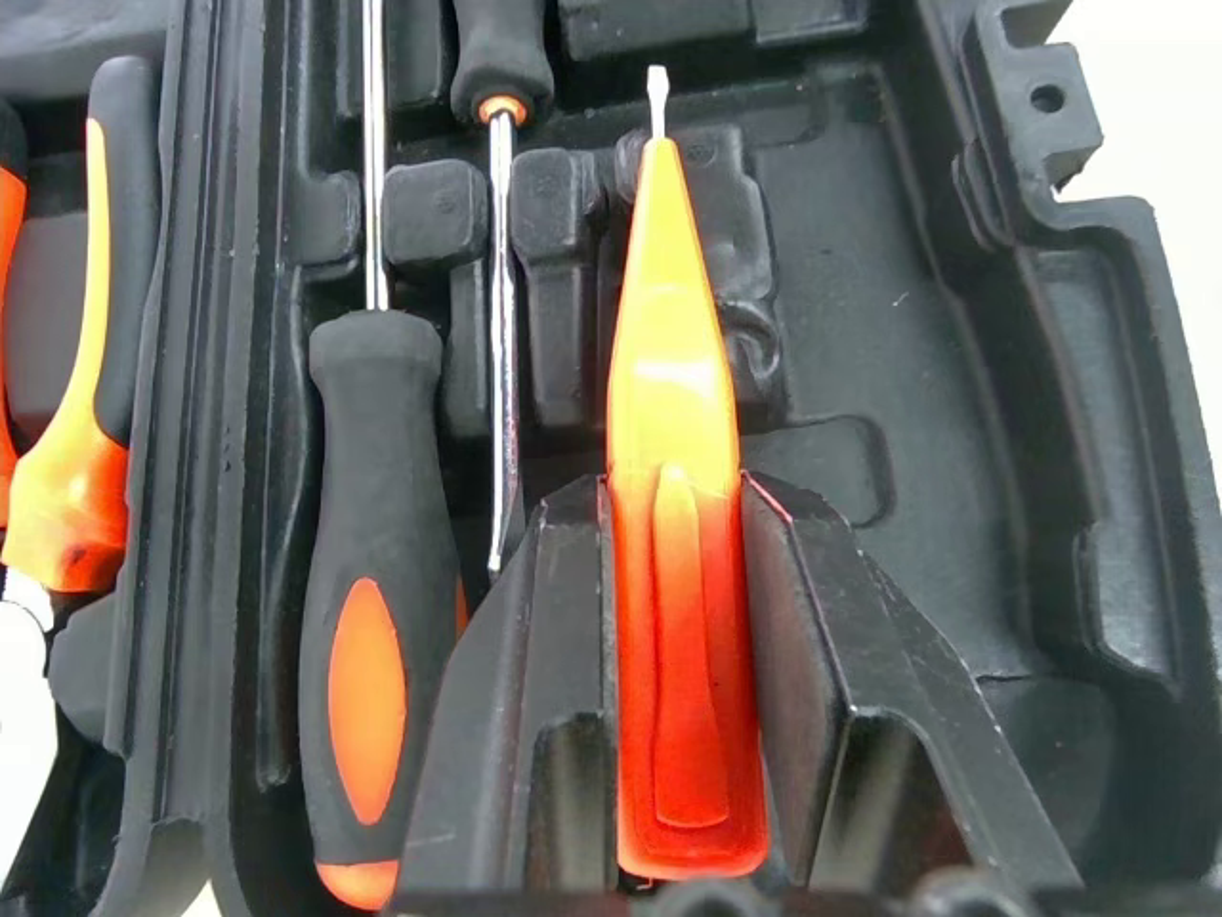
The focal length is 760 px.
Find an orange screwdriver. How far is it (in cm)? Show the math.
Pixel: (674, 383)
Edges: (607, 475), (739, 471)
Apparent size = √((739 − 607)² + (475 − 471)²) = 132 px
True size ≈ 1.6 cm
Depth = focal length × true size ÷ apparent size = 760 × 1.6 ÷ 132 = 9.2 cm
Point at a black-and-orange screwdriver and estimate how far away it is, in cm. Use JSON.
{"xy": [373, 631], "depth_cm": 10.6}
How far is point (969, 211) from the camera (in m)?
0.12
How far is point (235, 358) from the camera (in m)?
0.12
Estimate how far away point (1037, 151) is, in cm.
11.2
